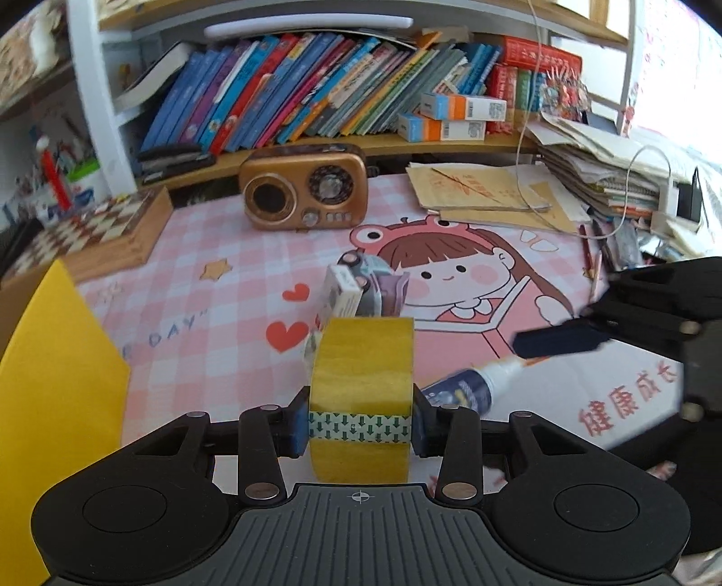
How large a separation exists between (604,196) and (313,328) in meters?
0.44

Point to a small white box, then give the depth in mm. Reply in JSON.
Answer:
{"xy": [343, 293], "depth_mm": 214}

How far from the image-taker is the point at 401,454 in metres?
0.12

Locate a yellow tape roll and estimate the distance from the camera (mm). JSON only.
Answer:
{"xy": [361, 370], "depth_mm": 129}

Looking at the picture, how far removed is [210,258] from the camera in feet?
1.10

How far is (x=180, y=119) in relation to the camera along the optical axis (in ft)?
1.38

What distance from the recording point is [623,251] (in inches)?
12.72

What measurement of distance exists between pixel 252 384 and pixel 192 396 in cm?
4.7

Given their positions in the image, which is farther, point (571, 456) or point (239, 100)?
point (239, 100)

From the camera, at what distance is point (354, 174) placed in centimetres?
31.9

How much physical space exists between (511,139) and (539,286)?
0.37 m

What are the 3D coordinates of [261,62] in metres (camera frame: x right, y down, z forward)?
(-0.152, -0.378, 0.392)

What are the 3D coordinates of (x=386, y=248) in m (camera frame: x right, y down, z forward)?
(0.024, -0.064, 0.339)

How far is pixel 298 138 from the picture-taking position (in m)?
0.51

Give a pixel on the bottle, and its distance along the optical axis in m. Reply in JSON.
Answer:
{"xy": [469, 388], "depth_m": 0.182}

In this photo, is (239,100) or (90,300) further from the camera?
(239,100)

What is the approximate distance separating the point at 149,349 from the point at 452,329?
0.839 ft

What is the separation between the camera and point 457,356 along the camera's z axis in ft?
0.79

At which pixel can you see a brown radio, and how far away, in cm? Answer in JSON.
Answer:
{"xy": [303, 189], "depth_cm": 32.9}

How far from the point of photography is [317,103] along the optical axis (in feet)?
1.51

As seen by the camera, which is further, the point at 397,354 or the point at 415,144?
the point at 415,144
